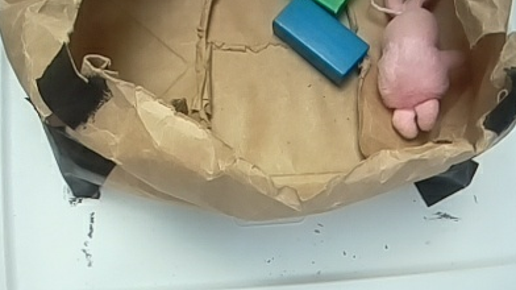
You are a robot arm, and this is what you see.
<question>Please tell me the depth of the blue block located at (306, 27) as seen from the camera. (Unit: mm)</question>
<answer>Maybe 287 mm.</answer>
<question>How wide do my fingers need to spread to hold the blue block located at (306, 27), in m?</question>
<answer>Probably around 0.033 m.</answer>
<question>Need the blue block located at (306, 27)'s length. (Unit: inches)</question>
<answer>2.4 in.</answer>
